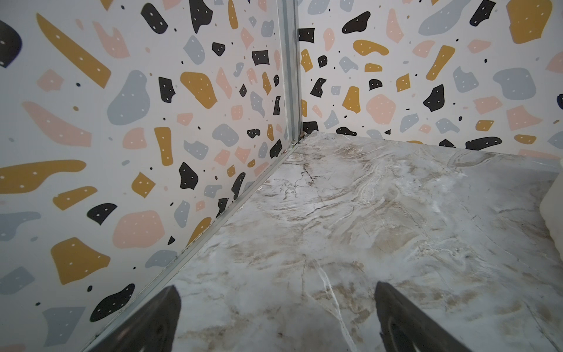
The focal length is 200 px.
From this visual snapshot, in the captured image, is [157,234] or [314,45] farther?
[314,45]

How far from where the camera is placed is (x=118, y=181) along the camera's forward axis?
23.5 cm

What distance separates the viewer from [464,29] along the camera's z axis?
1.026ft

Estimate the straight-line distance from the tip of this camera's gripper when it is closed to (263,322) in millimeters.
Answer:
119

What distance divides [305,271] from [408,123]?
1.226 ft

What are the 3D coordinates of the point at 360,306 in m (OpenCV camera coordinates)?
(0.080, 0.108, 0.189)

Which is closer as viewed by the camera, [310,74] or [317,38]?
[317,38]

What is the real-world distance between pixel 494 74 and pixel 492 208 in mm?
218

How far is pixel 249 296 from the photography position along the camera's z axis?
0.21 m

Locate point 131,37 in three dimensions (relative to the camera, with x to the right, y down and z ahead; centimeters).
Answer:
(-16.3, -15.4, 22.0)

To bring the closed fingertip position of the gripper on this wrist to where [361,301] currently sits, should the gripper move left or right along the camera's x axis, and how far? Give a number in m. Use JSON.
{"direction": "right", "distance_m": 0.082}

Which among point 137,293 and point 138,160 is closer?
point 138,160

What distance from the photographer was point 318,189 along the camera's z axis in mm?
331

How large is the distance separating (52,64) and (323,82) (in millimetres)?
432

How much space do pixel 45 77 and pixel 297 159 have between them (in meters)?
0.35

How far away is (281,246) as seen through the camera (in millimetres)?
253

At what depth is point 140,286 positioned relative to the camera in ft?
0.92

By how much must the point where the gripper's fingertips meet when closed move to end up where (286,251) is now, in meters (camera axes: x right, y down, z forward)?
(0.012, 0.026, 0.152)

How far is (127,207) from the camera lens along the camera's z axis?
0.25m

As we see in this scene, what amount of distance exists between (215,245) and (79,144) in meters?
0.18

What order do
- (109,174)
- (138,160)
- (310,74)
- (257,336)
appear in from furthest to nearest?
(310,74)
(138,160)
(109,174)
(257,336)

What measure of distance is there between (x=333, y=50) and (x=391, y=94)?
0.487 ft

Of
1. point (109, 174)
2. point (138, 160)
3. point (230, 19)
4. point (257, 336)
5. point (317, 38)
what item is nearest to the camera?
point (257, 336)

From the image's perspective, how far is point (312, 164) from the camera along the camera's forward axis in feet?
1.29

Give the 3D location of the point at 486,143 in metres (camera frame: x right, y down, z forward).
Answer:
(0.389, -0.073, 0.369)

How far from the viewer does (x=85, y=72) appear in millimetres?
196

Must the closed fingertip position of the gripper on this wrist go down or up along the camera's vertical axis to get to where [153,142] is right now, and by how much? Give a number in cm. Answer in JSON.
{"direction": "up", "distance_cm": 10.3}
